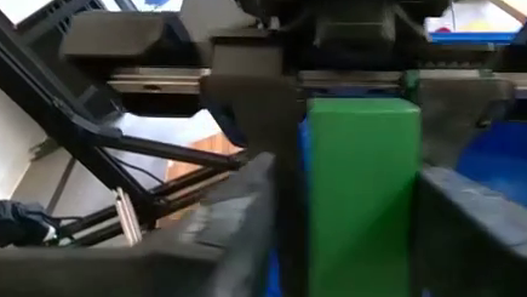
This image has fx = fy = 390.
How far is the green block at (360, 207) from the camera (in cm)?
9.3
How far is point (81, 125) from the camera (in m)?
0.616
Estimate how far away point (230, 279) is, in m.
0.067
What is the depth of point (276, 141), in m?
0.124
